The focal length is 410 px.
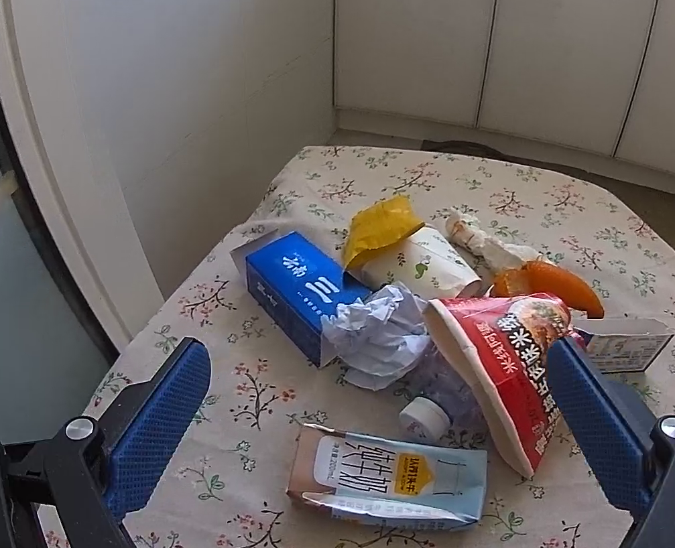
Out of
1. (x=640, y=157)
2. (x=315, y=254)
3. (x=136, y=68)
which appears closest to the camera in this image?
(x=315, y=254)

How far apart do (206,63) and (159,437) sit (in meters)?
0.57

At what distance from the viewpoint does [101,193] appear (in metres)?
0.27

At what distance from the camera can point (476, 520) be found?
205mm

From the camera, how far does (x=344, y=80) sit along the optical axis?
1022 millimetres

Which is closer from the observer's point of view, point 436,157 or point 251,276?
point 251,276

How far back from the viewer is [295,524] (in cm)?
23.4

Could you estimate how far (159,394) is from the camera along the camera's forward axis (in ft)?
0.29

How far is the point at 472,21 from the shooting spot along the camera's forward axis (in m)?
0.80

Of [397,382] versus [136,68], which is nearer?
[397,382]

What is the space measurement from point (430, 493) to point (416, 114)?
3.258 feet

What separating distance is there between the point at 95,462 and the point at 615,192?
119.9 cm

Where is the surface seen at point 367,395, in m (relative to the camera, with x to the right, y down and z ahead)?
(0.021, 0.092, 0.303)

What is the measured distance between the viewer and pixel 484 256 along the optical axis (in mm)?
369

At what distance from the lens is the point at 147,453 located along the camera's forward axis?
78 mm

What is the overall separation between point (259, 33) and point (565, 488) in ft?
2.47

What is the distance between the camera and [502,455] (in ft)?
0.82

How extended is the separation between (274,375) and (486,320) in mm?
166

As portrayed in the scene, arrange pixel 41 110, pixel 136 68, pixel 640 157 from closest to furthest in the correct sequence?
pixel 41 110 < pixel 136 68 < pixel 640 157

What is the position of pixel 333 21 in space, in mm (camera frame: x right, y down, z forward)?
(-23, -631, 906)

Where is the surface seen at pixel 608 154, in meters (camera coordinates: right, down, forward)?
(0.732, -0.311, 0.912)

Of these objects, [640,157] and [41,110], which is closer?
[41,110]

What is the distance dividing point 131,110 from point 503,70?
33.24 inches
